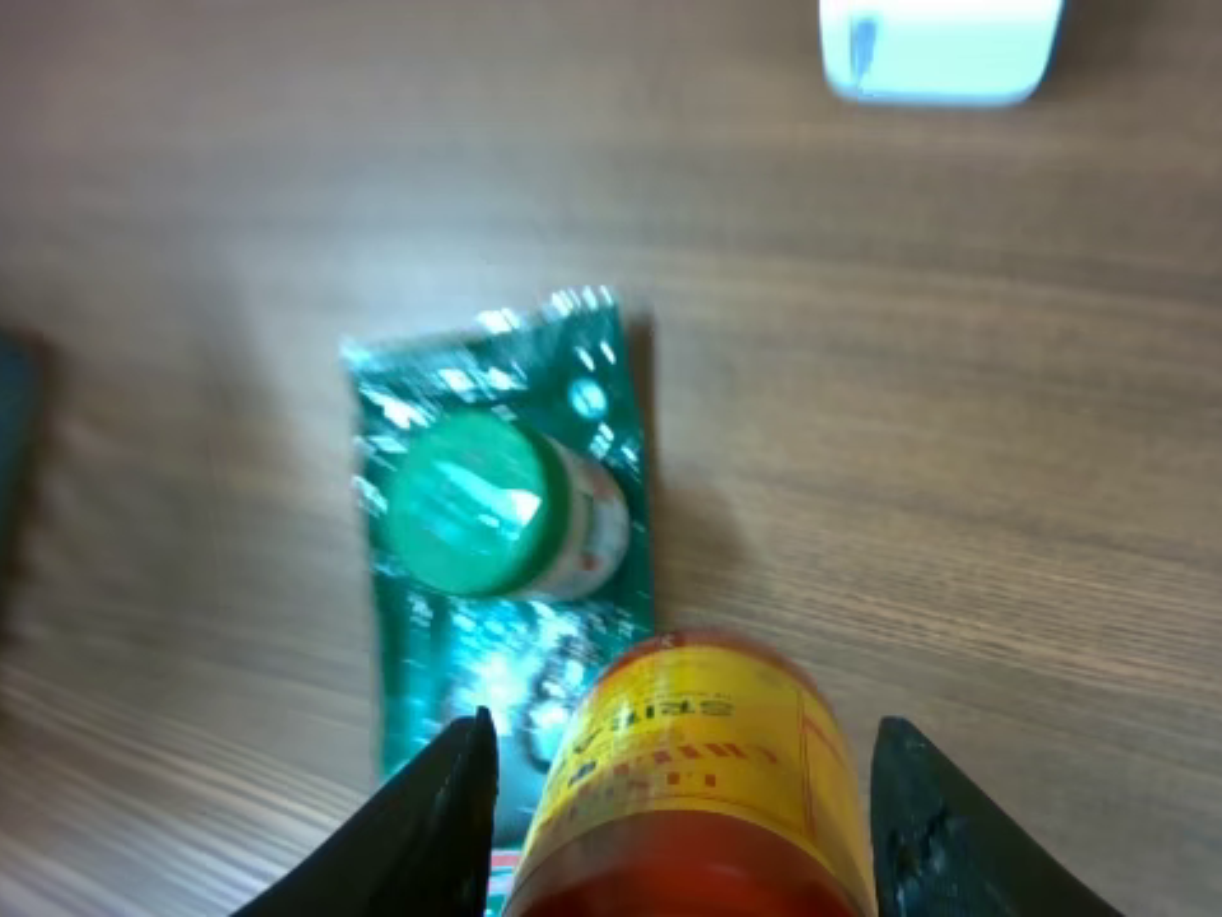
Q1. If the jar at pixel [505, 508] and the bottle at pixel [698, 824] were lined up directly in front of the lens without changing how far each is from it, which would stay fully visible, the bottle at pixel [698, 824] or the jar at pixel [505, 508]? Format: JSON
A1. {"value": "the bottle"}

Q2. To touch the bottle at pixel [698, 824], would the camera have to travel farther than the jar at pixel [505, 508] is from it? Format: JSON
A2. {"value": "no"}

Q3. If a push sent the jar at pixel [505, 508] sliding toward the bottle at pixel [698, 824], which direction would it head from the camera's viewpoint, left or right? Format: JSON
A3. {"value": "right"}

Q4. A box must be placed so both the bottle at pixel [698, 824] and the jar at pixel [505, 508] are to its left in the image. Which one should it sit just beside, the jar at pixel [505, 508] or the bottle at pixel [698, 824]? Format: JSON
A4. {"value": "the bottle"}

